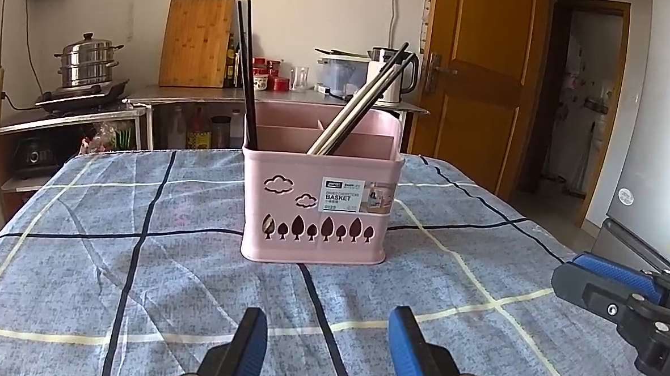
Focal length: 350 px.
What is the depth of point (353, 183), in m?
0.308
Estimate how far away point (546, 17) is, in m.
1.375
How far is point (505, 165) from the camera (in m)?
1.769
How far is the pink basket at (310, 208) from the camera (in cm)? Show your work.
Actual size ≈ 13.7 cm
Edges: (244, 180), (395, 187)
Apparent size = sqrt((395 - 244)^2 + (187 - 180)^2) = 151 px
Depth = focal length * actual size / apparent size = 350 * 13.7 / 151 = 31.8 cm
